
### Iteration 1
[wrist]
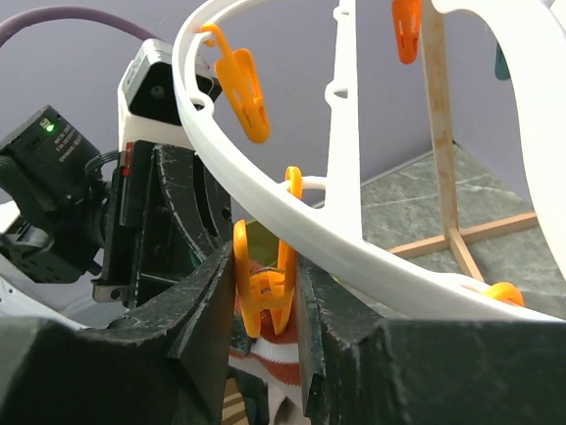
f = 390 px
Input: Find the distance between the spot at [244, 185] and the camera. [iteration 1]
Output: About 12 centimetres from the camera.
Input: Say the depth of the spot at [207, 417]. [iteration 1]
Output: That's 9 centimetres.

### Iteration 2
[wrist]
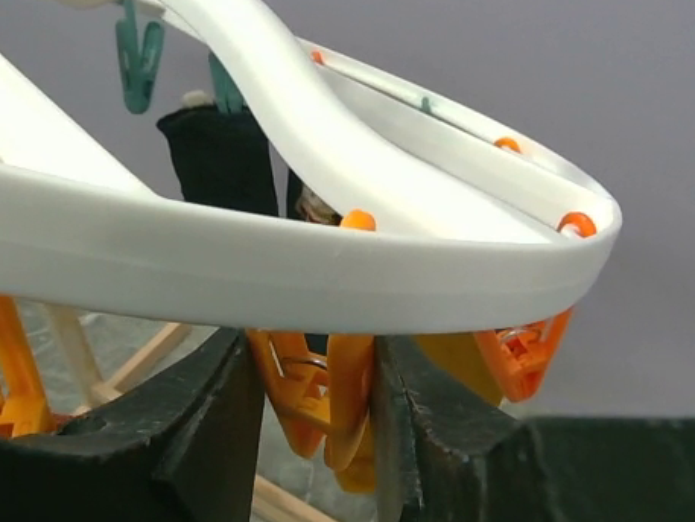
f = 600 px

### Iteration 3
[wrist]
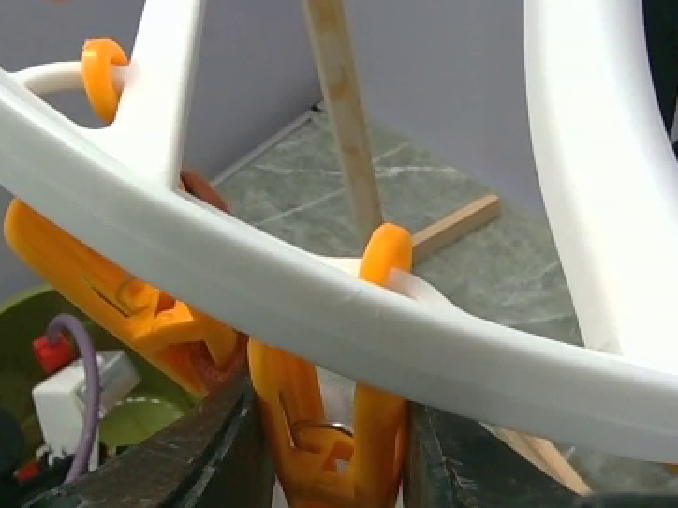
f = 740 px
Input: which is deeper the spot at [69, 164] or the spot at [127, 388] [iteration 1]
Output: It would be the spot at [69, 164].
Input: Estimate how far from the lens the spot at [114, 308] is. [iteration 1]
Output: The depth is 85 centimetres.
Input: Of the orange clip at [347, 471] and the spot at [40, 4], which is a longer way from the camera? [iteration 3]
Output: The spot at [40, 4] is the farther one.
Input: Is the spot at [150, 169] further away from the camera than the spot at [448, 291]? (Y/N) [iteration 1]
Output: Y
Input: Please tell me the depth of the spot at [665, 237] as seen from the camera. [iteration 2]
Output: Somewhere near 49 centimetres.
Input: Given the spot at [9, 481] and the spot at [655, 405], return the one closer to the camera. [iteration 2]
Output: The spot at [9, 481] is nearer the lens.
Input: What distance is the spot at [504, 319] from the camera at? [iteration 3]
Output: About 65 centimetres.
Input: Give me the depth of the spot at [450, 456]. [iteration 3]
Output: 9 centimetres.
